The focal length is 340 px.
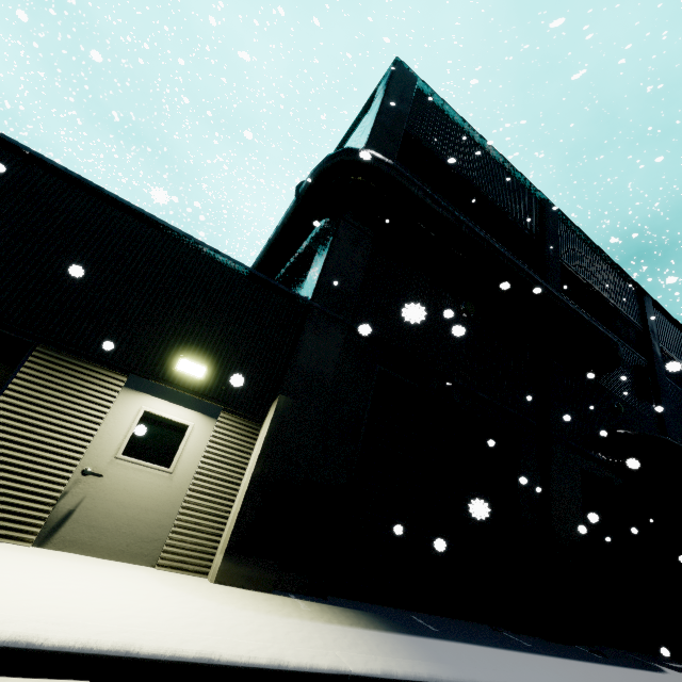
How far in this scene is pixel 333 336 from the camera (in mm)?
7062

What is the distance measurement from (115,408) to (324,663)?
4227 millimetres

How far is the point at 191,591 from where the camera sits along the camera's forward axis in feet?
14.0

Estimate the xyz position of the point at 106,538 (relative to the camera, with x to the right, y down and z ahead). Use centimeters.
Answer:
(-319, 268, 463)

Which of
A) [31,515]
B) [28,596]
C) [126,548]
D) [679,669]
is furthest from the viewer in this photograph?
[679,669]

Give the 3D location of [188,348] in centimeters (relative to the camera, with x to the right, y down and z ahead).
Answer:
(-259, 14, 577)

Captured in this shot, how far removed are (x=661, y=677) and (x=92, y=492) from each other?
11972mm

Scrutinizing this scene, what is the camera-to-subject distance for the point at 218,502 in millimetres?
5379

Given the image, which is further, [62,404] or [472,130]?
[472,130]

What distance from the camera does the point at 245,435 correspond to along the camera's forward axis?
5859mm

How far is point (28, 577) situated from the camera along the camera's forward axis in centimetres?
337

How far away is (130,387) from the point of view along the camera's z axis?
5250 millimetres

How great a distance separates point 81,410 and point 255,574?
11.5 feet

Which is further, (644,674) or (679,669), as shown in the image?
(679,669)

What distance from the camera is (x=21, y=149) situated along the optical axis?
5.15 meters

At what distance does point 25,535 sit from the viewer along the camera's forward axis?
13.8ft

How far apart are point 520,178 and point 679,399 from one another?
13072mm

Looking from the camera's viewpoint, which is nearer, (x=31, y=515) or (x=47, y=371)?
(x=31, y=515)

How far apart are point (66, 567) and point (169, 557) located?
1.30 metres

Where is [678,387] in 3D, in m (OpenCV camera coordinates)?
(16.38, 2.25, 16.56)

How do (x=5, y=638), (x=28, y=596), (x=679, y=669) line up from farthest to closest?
(x=679, y=669), (x=28, y=596), (x=5, y=638)

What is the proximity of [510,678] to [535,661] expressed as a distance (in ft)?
6.58

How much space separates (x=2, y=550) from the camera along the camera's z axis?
12.7ft
